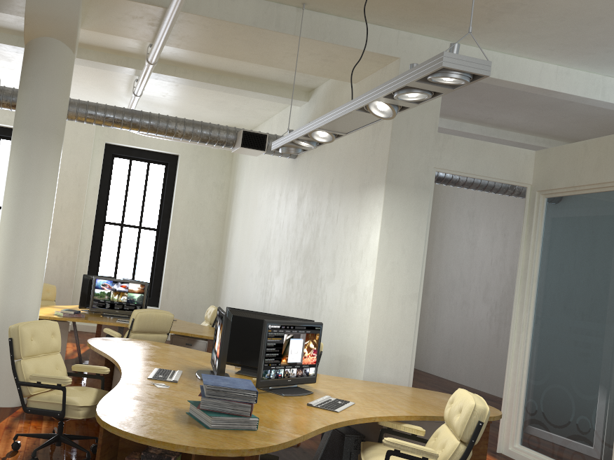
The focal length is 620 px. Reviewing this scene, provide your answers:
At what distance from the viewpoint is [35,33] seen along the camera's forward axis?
5.85 meters

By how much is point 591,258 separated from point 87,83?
25.3 feet

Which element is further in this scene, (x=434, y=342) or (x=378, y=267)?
(x=434, y=342)

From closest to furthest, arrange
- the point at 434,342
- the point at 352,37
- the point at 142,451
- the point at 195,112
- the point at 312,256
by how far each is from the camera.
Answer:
the point at 142,451 < the point at 352,37 < the point at 312,256 < the point at 195,112 < the point at 434,342

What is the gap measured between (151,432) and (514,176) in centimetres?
563

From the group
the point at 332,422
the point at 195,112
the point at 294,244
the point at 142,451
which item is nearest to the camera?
the point at 142,451

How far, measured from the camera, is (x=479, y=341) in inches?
498

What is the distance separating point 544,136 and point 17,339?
360 inches

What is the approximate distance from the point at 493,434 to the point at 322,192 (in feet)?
12.3

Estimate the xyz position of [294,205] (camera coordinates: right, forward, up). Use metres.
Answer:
(-0.20, 9.42, 0.37)

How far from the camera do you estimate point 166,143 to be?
42.3 feet

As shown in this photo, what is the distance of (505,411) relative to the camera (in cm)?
739

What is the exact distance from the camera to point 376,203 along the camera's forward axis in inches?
278

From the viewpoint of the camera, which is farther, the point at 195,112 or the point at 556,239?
the point at 195,112

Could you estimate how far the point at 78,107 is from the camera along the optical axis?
27.5ft

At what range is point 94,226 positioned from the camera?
12468 millimetres

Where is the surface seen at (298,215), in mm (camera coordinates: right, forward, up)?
(-131, 9200, 215)

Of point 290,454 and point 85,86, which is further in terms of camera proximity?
point 85,86

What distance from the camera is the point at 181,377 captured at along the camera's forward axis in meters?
4.75

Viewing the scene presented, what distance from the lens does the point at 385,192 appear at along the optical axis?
692cm

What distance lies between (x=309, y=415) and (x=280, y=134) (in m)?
7.06

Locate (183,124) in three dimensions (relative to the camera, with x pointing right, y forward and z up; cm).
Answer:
(-178, 893, 154)

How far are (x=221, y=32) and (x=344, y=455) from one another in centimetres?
439
